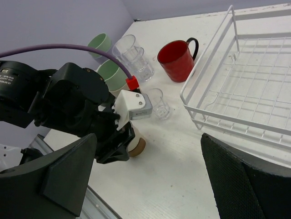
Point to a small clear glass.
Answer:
[159,102]

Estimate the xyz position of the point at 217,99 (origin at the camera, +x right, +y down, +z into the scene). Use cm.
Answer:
(16.7, -3.1, 43.8)

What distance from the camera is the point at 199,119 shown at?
0.433 m

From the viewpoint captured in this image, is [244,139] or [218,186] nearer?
[218,186]

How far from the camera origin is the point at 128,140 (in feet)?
1.075

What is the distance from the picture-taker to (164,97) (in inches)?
20.84

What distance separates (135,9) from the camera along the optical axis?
88.0cm

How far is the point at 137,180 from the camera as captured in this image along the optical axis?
1.396 ft

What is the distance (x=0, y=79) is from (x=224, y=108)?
413 millimetres

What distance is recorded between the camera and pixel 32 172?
0.070 meters

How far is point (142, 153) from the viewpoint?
46.0 cm

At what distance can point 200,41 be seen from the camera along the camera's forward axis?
58.2 centimetres

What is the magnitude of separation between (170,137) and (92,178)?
25.0 centimetres

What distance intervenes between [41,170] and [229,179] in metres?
0.092

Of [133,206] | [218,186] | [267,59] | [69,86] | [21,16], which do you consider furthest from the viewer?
[21,16]

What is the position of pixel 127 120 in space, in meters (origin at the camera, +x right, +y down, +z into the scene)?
(-0.035, 0.014, 0.300)

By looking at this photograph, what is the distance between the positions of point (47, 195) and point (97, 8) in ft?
2.967

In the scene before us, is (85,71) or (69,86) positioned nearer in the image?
(69,86)
